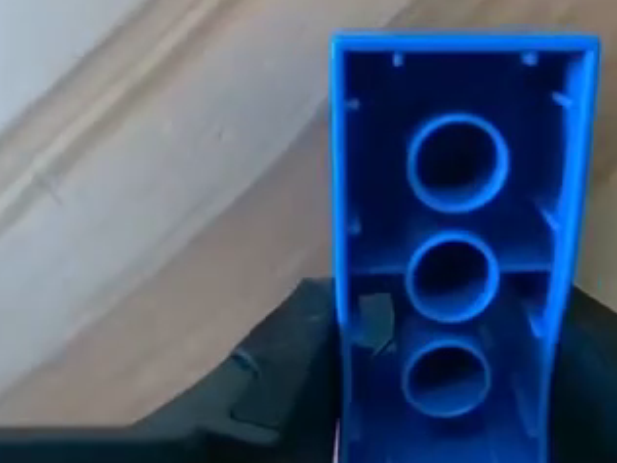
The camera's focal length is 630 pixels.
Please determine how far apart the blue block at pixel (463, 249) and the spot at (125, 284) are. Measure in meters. ~0.052 metres.
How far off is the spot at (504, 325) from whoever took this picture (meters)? ~0.085 metres.
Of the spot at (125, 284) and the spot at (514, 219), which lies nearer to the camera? The spot at (514, 219).
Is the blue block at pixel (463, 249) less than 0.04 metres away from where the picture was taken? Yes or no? No.
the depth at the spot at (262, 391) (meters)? ~0.068 metres.
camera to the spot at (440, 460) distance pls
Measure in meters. ~0.085 metres.
